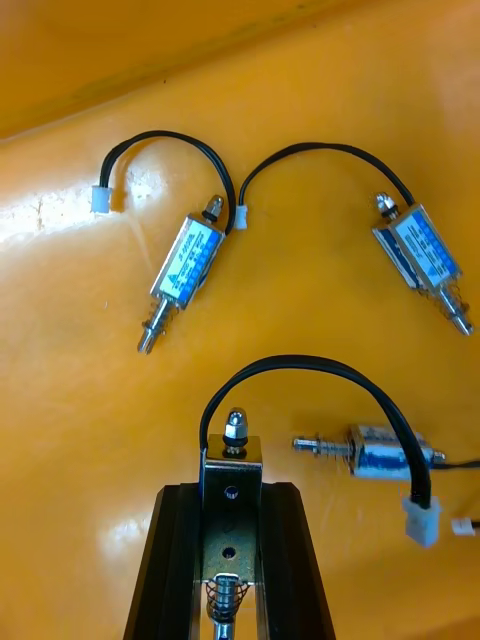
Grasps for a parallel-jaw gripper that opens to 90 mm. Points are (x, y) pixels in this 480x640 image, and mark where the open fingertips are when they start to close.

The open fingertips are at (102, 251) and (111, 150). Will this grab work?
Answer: No

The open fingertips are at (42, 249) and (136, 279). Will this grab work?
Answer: No

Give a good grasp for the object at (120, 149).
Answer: [[79, 184], [138, 200]]

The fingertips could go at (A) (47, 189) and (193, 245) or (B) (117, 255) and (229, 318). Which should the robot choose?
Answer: B

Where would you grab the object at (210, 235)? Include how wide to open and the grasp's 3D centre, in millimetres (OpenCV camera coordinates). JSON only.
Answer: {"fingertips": [[129, 263], [218, 310]], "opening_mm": 36, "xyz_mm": [-20, -8, 144]}

